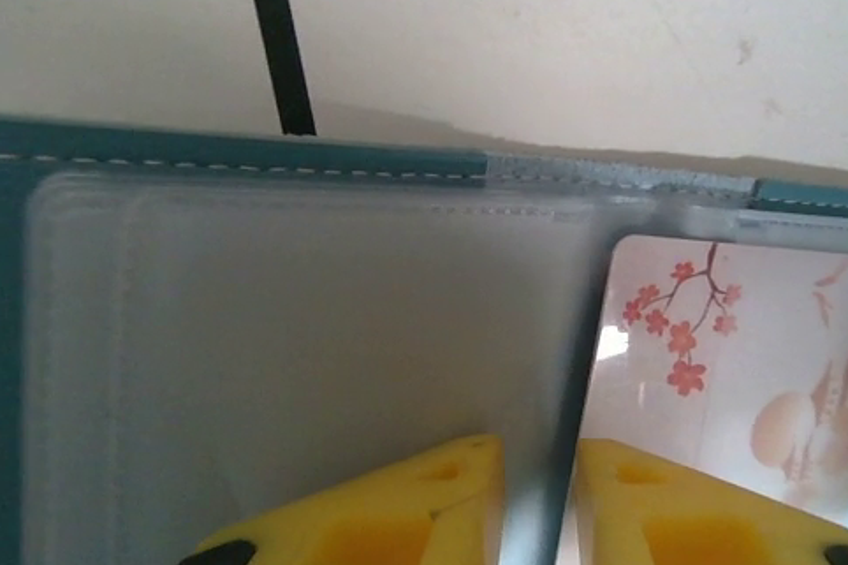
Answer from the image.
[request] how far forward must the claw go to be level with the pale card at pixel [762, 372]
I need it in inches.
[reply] The pale card at pixel [762, 372] is 0.7in ahead.
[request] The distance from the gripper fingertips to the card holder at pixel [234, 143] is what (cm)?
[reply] Looks like 5.7cm.
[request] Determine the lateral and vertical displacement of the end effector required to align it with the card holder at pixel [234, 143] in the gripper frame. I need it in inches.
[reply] You'd move 1.4in to the left and 1.7in up.
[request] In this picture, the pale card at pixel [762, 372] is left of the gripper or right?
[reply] right
